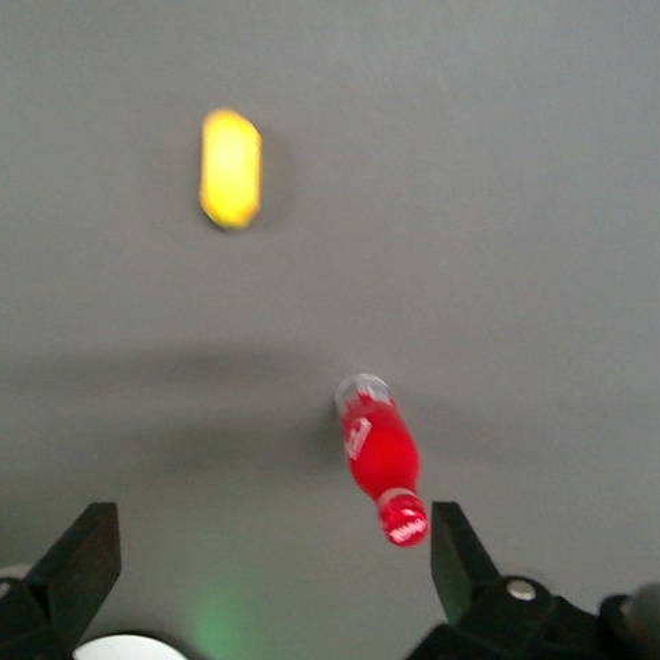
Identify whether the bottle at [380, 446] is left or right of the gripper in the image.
From what I can see, right.

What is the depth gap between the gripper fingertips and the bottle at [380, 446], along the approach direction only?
Still 19.6 centimetres.

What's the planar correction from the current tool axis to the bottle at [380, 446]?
The gripper should go 6.1 centimetres right and 4.9 centimetres down.

